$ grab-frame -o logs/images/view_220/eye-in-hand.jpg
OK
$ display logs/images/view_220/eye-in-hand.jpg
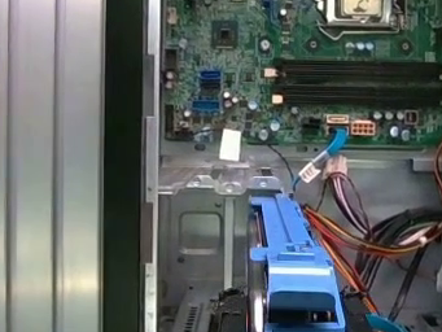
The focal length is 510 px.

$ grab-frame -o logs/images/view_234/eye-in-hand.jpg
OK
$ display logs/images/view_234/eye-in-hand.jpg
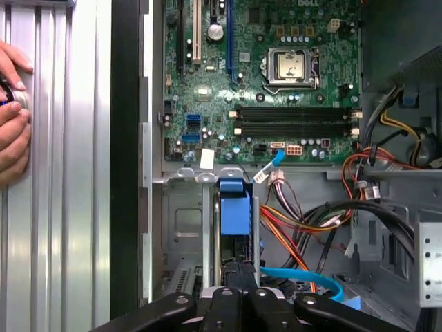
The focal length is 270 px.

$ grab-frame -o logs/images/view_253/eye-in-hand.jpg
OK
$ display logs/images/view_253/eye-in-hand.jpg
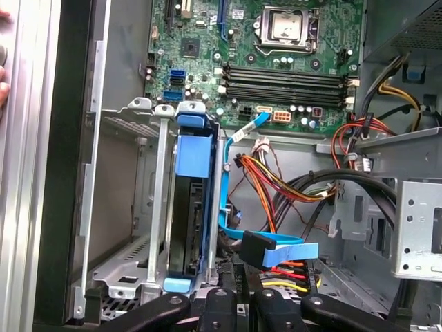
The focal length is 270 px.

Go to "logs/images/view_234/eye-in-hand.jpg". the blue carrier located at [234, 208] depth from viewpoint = 20 centimeters
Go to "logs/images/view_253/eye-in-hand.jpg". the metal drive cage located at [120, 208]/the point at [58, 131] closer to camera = the point at [58, 131]
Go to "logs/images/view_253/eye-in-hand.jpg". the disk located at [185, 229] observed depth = 18 centimeters
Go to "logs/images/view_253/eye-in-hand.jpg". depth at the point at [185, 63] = 33 centimeters
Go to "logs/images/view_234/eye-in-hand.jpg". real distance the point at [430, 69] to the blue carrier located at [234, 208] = 26 centimeters
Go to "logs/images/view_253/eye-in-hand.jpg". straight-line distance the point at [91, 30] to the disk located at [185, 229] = 14 centimeters
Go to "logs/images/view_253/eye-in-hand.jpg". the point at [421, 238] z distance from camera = 17 centimeters
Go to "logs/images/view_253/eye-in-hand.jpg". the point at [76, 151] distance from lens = 16 centimeters
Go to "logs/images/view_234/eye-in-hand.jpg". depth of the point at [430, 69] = 28 centimeters
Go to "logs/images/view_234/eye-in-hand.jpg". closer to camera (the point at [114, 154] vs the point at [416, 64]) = the point at [114, 154]
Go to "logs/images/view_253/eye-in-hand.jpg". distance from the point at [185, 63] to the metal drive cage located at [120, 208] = 18 centimeters
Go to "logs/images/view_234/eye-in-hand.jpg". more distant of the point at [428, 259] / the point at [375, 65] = the point at [375, 65]
